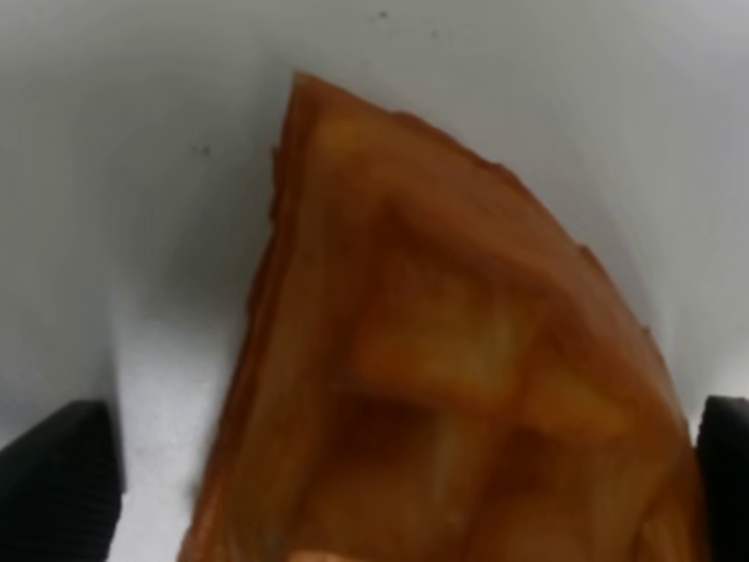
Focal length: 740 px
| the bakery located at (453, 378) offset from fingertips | 0.4 cm to the right, then 2.5 cm up, then 1.6 cm back |
